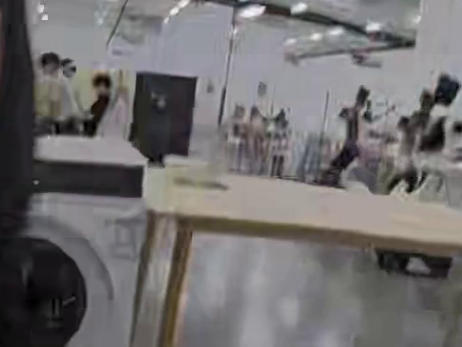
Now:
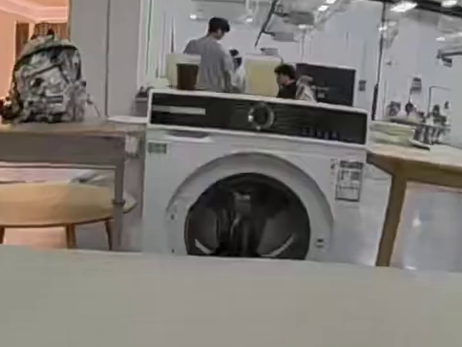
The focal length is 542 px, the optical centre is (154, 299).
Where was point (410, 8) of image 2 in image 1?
[260, 12]
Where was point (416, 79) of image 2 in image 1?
[261, 84]
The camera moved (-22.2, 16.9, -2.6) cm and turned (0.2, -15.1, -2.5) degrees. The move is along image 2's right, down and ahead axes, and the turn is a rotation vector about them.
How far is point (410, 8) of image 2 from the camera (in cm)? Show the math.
Same point in image 1: (260, 12)
Lens distortion: too large to triangulate
Depth by eye ≈ 677.2 cm
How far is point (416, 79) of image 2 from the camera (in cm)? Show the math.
Same point in image 1: (261, 84)
Lens distortion: too large to triangulate
Depth by eye ≈ 693.5 cm
